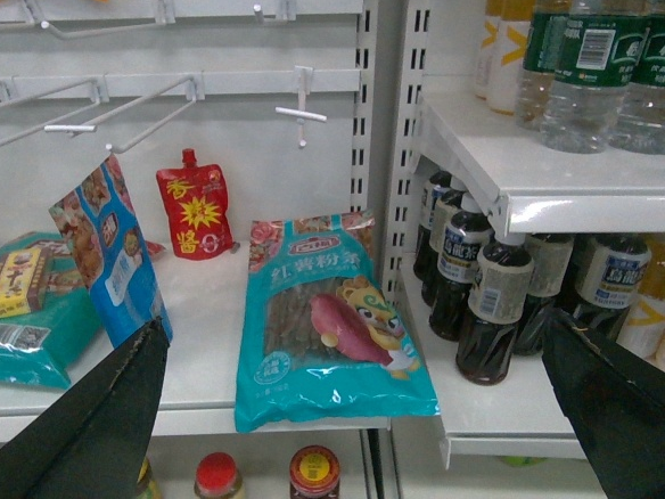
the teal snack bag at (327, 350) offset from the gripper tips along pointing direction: 282mm
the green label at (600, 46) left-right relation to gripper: right
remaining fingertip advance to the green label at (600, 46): 338mm
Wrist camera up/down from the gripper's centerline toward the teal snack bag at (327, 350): down
